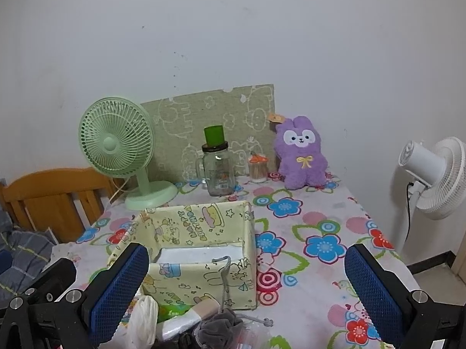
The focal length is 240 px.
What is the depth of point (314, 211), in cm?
51.4
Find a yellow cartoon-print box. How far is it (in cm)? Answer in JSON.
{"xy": [180, 237], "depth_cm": 41.4}
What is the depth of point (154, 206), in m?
0.628
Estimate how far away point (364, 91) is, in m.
0.678
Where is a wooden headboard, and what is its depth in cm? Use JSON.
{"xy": [44, 193], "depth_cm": 77.1}
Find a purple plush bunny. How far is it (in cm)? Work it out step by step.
Position in the image: (298, 141)
Opposite edges: (279, 157), (320, 149)
Apparent size = √((320 − 279)² + (157 − 149)²) = 42 px
Real size ≈ 11.8 cm
Distance = focal length × real size / apparent size = 240 × 11.8 / 42 = 67.4 cm
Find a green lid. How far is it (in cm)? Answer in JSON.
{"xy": [214, 134], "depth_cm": 60.2}
